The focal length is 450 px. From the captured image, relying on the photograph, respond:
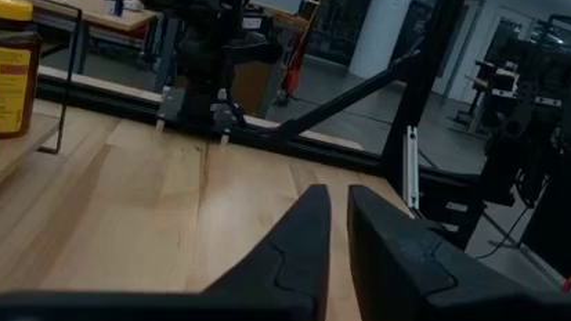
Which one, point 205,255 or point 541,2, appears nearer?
point 205,255

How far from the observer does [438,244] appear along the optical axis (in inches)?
2.97

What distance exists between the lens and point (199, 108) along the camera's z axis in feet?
2.445

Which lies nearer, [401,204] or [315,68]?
[401,204]

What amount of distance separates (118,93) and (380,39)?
15.595 feet

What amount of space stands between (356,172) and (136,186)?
40.7cm

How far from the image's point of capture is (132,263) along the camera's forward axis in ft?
1.360

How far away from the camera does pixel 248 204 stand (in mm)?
587

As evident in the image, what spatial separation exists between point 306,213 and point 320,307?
2.3cm

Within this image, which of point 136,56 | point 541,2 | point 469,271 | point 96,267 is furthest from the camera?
point 541,2

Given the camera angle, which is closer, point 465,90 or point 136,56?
point 136,56

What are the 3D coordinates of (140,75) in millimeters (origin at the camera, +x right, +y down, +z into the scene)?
(-1122, -662, 3472)

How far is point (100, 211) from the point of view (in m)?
0.477

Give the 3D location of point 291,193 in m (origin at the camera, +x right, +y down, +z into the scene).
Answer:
(0.009, 0.046, 0.658)

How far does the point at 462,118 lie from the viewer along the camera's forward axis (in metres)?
4.782

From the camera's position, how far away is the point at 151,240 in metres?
0.456

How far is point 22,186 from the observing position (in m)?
0.477

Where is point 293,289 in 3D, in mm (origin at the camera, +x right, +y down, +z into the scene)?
(1, 17, 60)

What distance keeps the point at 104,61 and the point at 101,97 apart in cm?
303.7

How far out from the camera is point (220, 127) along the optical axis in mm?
755

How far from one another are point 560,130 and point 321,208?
756mm

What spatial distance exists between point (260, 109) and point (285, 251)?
110.27 inches

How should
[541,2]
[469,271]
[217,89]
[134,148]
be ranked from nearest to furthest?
[469,271] < [134,148] < [217,89] < [541,2]
